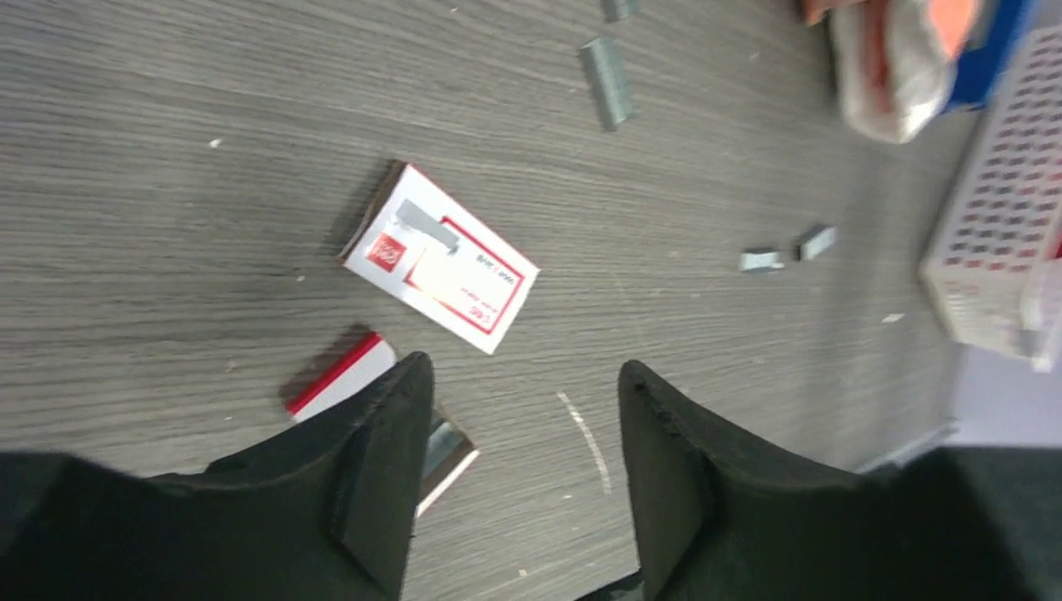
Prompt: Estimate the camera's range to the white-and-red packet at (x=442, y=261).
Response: It's 18.7 cm away.

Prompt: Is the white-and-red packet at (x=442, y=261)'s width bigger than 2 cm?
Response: yes

